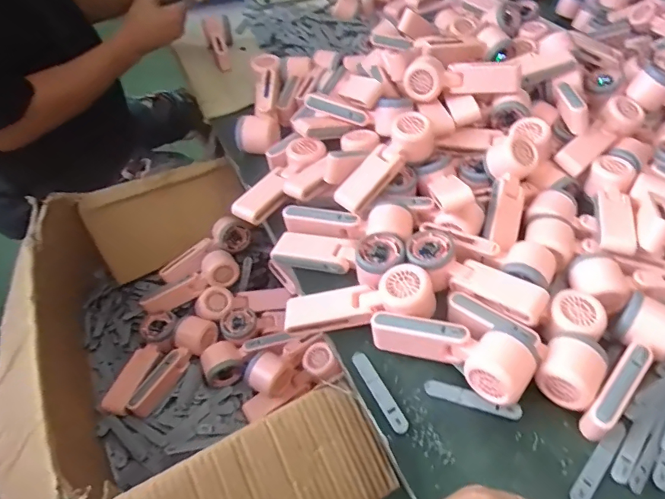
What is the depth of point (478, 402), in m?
0.461
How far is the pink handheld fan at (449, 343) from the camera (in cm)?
47.7
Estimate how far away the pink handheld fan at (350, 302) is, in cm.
52.0
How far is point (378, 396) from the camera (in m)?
0.467
